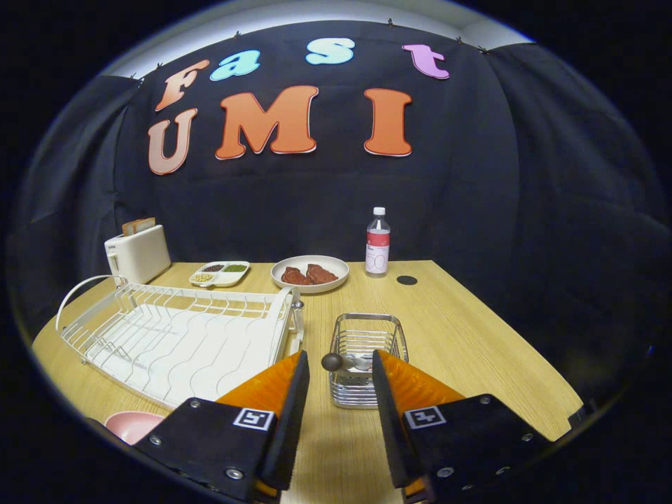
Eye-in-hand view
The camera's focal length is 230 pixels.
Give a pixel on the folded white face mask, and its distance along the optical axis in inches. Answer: Not in frame
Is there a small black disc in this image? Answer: Yep
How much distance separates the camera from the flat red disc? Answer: Not visible
